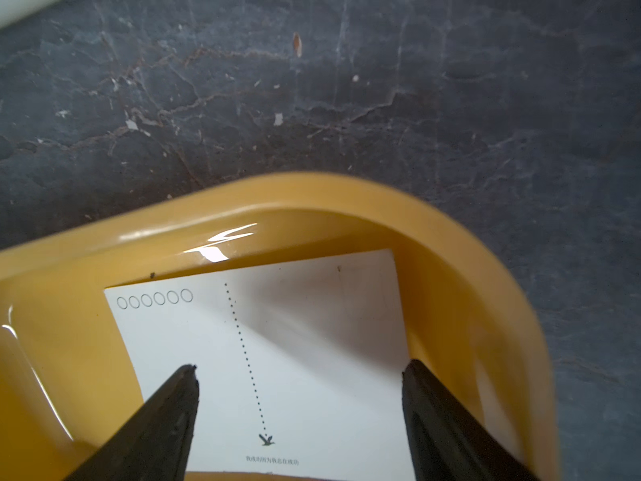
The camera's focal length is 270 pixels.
Give the 3D distance separating the surface at (335,401) and the loose postcard near (292,333). A rough figure will do.
Answer: about 39 millimeters
Next, the distance between the surface at (228,129) and the surface at (611,26). A rough figure will do.
Answer: about 133 millimeters
What's the z-distance of the loose postcard near (292,333) from the camera? A rough figure will do.
Answer: about 123 millimeters
In this picture, how far from the camera is the surface at (543,309)? A rough figure will do.
Answer: about 123 millimeters
